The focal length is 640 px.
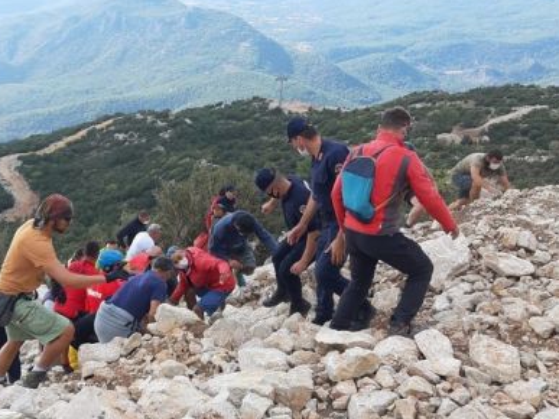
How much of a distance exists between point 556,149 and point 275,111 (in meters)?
29.8

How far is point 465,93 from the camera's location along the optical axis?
52.8 meters

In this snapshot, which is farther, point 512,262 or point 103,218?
point 103,218

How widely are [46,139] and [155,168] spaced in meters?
18.7

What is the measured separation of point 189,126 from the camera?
5126cm

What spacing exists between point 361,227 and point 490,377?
127cm

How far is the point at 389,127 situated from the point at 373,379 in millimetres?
1715

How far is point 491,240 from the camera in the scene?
6873 millimetres

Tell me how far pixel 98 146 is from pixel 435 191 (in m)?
48.0

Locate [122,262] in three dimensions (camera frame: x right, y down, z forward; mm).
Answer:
(-1877, 629, 7525)

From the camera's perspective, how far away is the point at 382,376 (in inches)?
165

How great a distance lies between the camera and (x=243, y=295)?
7.99 meters

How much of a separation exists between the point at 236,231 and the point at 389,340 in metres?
3.05

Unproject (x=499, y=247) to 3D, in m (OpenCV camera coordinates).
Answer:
(2.20, 0.38, 6.65)

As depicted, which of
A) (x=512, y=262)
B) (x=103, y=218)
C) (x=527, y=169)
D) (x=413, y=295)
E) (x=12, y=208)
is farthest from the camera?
(x=12, y=208)

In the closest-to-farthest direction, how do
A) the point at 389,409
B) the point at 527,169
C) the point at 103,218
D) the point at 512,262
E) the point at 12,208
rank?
the point at 389,409
the point at 512,262
the point at 527,169
the point at 103,218
the point at 12,208

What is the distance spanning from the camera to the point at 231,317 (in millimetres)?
6187

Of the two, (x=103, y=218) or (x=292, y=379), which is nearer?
(x=292, y=379)

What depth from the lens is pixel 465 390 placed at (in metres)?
4.06

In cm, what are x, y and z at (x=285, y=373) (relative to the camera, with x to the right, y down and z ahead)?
(3, 110, 432)

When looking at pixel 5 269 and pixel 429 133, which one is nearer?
pixel 5 269

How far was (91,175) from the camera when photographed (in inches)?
1673

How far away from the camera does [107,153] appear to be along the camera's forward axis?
154 ft
